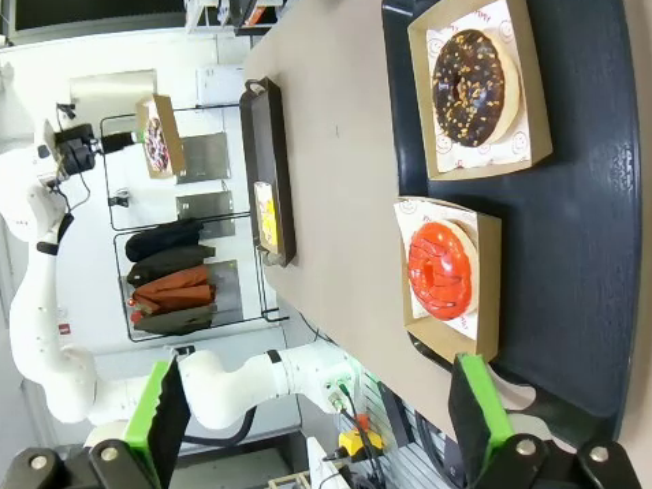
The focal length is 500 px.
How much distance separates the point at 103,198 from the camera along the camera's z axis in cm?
411.6

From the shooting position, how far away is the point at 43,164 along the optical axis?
30.17 inches

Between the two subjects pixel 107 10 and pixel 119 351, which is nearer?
pixel 107 10

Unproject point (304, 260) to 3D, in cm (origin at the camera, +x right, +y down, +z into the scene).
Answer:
(-4.2, 3.0, 95.2)

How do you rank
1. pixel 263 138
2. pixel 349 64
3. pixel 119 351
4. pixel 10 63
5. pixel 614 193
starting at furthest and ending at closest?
pixel 119 351 > pixel 10 63 > pixel 263 138 > pixel 349 64 > pixel 614 193

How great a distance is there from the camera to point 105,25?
391.0 cm

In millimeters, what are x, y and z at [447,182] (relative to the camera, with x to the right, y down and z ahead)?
(116, -59, 459)

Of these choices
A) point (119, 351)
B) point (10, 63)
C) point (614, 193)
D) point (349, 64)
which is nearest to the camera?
point (614, 193)

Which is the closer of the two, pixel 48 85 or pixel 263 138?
pixel 263 138

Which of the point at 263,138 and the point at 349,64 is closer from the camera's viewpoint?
the point at 349,64

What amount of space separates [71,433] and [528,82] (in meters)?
5.042

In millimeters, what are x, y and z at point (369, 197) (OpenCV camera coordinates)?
(57, -61, 638)

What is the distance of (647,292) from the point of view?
0.272m

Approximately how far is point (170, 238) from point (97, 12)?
222.7 cm

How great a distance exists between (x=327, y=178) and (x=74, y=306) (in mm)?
4166

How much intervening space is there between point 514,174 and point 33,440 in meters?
4.814

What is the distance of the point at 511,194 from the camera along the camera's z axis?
38.1cm

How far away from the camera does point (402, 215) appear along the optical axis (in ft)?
1.586

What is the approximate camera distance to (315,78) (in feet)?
2.462

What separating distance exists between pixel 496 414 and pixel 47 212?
3.000 ft

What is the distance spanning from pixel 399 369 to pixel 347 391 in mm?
540

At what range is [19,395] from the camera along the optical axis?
145.19 inches

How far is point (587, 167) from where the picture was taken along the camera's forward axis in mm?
303
